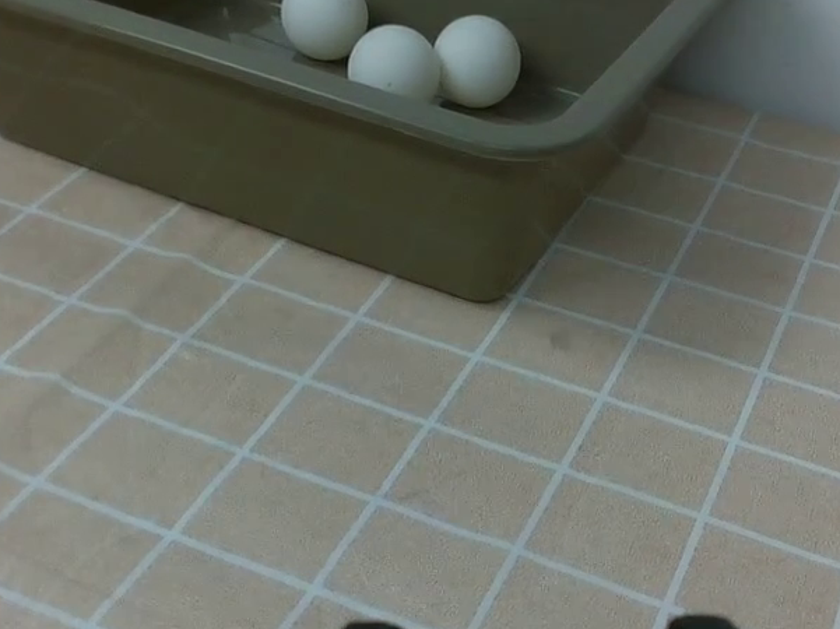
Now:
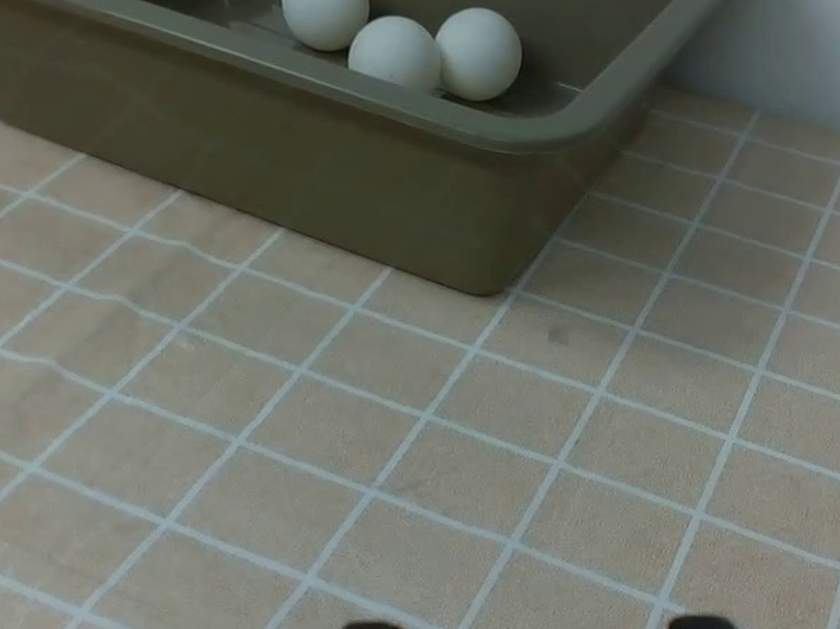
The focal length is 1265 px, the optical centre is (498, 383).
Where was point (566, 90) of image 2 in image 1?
[565, 95]
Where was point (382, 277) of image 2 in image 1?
[383, 286]
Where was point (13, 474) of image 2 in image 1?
[18, 489]
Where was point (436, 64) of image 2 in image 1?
[435, 73]
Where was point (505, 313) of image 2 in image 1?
[507, 320]
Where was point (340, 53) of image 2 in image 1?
[339, 63]
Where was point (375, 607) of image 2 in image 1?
[380, 615]
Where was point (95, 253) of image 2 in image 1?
[98, 267]
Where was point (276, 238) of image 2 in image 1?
[277, 248]
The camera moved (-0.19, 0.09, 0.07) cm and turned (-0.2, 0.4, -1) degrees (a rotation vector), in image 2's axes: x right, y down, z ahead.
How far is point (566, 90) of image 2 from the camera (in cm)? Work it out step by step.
In image 1: (565, 95)
Lens distortion: small
Without the rotation = (565, 95) rotated by (0.2, -0.4, 1) degrees = (561, 92)
Shift in x = 561 − 566 = -5 px, too small to triangulate
Depth ≈ 60.2 cm
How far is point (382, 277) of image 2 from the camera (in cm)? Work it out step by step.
In image 1: (383, 286)
Lens distortion: small
Without the rotation = (383, 286) rotated by (0.2, -0.4, 1) degrees = (376, 279)
Shift in x = 376 − 382 = -6 px, too small to triangulate
Depth ≈ 48.8 cm
